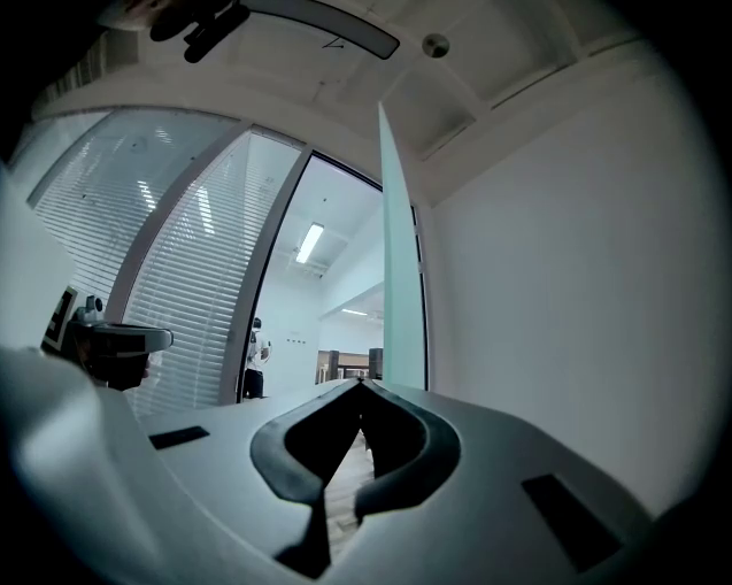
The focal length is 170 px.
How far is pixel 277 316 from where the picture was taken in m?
3.513

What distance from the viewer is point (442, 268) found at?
1.266 metres

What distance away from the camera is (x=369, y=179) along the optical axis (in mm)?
1124

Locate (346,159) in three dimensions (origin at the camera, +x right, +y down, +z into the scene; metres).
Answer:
(-0.137, -0.941, 1.044)

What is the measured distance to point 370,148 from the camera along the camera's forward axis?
1293 mm

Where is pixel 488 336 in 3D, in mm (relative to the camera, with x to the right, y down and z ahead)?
(732, 260, 892)

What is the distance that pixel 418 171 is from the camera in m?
1.753

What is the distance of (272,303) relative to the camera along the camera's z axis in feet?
11.585

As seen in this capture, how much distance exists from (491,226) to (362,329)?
363.2cm

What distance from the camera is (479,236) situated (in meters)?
1.080

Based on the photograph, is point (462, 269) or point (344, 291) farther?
point (344, 291)

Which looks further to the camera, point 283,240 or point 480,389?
point 283,240

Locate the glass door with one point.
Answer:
(398, 261)

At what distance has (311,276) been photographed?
426.0 centimetres

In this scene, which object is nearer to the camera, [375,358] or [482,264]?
[482,264]

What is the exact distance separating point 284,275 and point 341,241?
62.53 inches

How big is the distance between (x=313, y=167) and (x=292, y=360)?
3631 millimetres

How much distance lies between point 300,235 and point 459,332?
3.494 m
